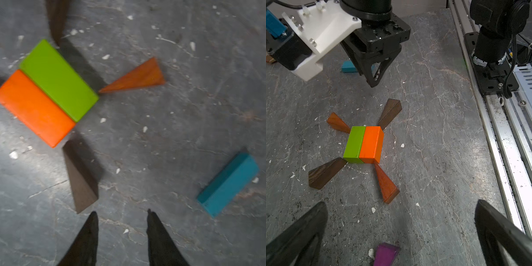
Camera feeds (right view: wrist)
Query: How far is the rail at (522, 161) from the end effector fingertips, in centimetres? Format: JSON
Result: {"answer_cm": 25.0}
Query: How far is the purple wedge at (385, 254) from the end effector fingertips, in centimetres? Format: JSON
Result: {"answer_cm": 13.5}
